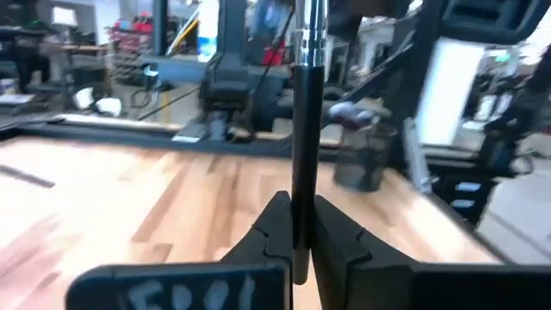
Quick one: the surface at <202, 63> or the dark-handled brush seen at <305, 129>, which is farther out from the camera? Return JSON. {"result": "surface at <202, 63>"}
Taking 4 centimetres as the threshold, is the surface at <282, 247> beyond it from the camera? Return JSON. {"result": true}
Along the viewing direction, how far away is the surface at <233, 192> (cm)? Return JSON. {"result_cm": 40.3}
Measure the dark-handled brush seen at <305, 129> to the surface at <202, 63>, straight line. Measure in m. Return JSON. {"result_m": 0.810}
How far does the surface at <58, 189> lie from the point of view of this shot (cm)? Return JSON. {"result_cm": 35.6}
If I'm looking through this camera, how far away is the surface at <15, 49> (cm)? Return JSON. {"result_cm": 326.0}
